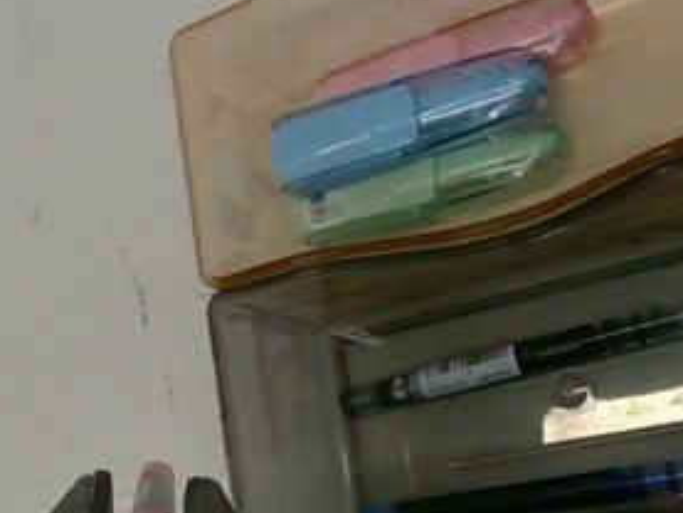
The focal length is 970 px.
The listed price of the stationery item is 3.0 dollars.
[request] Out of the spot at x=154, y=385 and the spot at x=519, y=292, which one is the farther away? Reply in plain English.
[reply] The spot at x=154, y=385, by depth.
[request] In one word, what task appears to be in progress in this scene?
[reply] Sorting
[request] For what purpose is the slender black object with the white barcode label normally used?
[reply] Writing or marking
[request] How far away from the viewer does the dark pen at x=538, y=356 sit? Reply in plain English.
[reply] That's 28.9 centimetres.
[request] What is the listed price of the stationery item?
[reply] 3.0 dollars
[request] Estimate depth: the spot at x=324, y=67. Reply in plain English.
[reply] The camera is 32.9 centimetres from the spot at x=324, y=67.
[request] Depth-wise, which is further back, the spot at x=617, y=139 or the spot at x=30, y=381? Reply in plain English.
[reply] The spot at x=30, y=381 sits farther back.
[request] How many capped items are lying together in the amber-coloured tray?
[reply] There are three capped items in the amber-coloured tray.
